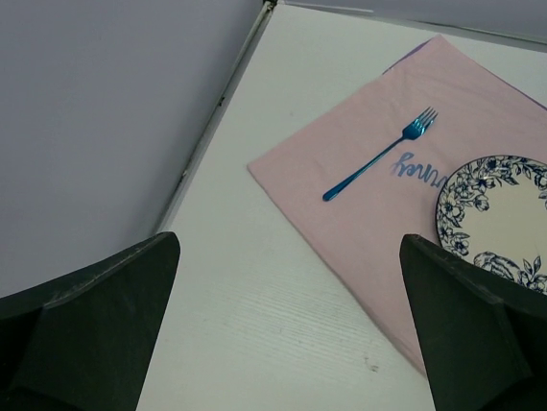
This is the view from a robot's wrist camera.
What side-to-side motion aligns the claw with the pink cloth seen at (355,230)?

Roughly 7.1 centimeters right for the pink cloth.

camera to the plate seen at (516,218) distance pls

Approximately 47.6 centimeters.

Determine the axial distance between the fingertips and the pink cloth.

18.7 centimeters more.

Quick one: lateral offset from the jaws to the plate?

That's 27.8 centimeters right.

